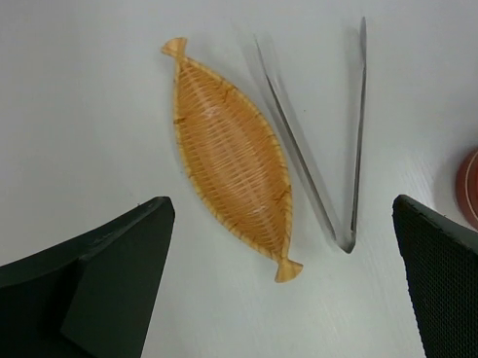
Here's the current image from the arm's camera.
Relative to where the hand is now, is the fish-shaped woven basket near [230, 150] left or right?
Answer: Left.
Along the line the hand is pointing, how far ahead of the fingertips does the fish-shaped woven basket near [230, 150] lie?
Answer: ~211 millimeters.
